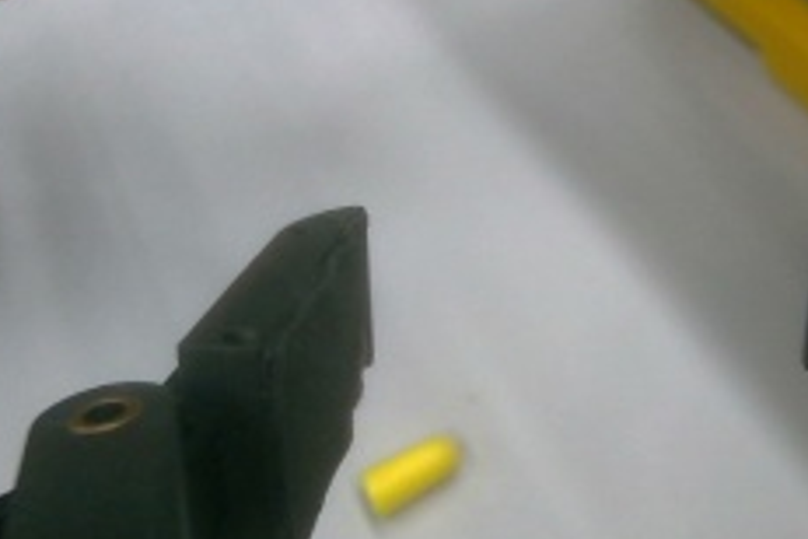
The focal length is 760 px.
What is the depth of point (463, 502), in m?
0.191
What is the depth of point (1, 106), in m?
0.280
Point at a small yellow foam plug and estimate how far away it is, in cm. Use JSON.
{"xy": [400, 477], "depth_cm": 18.4}
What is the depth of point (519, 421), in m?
0.202
